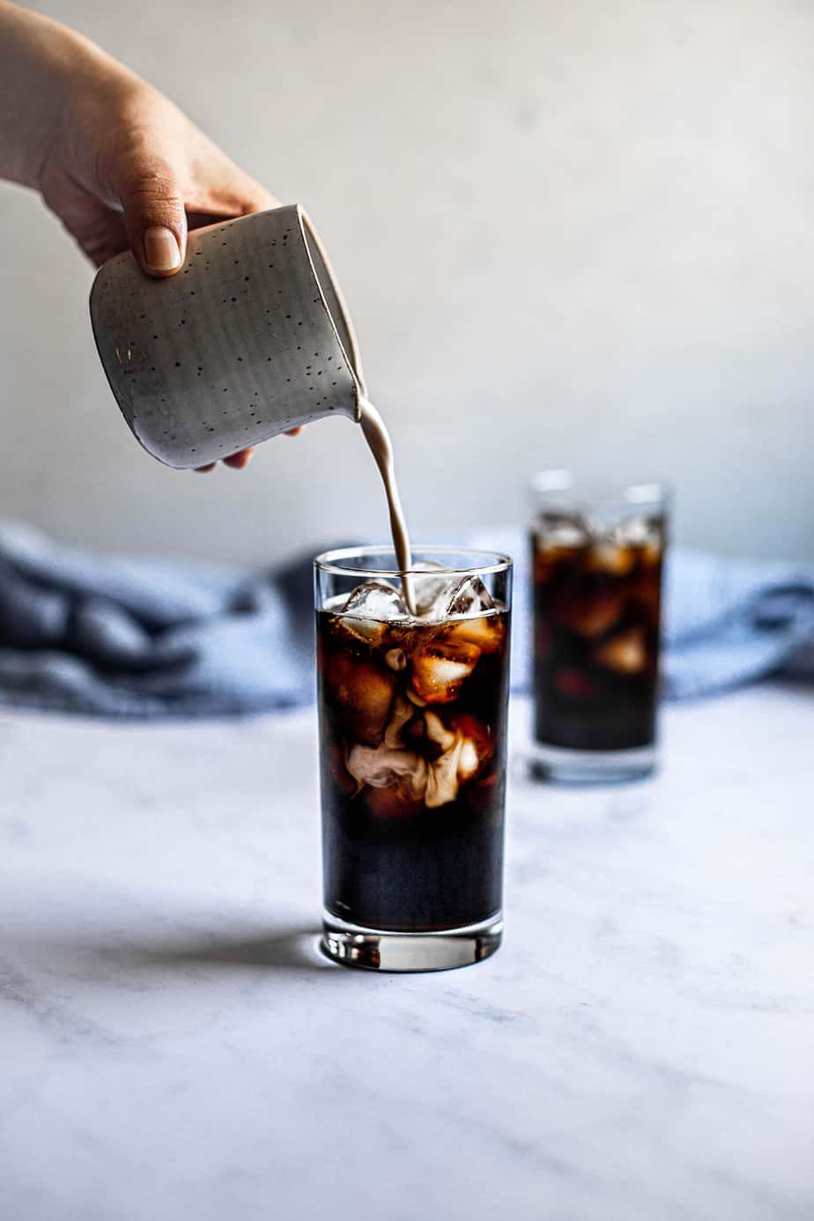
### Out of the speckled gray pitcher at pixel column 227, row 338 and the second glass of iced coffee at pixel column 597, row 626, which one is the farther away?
the second glass of iced coffee

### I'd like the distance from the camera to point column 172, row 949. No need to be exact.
0.74 m

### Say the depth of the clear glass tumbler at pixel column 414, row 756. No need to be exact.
0.71 m

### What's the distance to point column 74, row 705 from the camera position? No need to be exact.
1.10 m

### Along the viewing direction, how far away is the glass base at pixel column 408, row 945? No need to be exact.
0.72 m

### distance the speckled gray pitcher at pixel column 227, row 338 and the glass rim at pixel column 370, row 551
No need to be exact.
0.10 m

